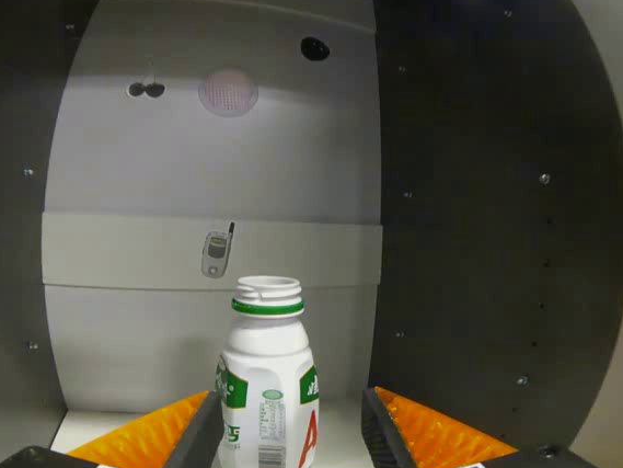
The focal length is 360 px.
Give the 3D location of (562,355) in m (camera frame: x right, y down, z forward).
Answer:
(0.162, 0.088, 0.169)

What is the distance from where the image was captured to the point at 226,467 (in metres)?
0.175

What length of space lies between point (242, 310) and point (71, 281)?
20.8 centimetres

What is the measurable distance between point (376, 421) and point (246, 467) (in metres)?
0.111

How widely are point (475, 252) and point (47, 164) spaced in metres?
0.387

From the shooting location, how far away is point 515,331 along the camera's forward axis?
0.696 ft

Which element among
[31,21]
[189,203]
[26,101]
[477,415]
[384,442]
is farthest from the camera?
[189,203]

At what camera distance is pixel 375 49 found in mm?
383

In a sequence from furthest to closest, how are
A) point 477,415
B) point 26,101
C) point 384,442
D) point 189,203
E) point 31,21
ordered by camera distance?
point 189,203 > point 477,415 > point 26,101 > point 31,21 > point 384,442

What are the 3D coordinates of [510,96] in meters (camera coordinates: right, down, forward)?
(0.151, -0.114, 0.213)

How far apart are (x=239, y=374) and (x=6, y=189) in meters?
0.216

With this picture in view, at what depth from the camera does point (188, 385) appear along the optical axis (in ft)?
1.015

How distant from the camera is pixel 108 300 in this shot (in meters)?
0.282

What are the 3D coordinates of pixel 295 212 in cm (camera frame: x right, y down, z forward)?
(-1.6, -2.5, 34.5)

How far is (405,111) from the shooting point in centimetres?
34.0

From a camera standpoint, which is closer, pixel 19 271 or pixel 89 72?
pixel 19 271

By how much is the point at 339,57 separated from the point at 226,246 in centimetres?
27.8

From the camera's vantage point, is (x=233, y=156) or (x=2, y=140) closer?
(x=2, y=140)

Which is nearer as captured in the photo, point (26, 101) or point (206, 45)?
point (26, 101)

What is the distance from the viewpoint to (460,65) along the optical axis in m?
0.258

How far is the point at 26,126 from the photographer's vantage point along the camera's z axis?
196mm

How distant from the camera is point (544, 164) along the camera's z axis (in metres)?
0.193

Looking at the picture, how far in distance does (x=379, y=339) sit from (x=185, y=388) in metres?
0.218
